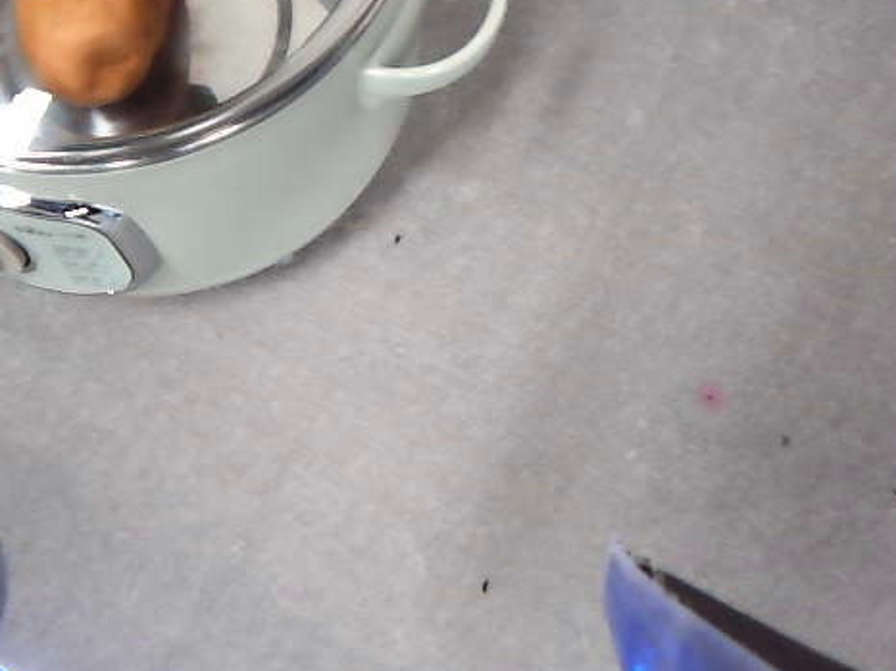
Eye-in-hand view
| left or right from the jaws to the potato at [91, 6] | left |
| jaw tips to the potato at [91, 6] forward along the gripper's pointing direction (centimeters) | 25.1 |
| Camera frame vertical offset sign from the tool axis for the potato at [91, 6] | up |
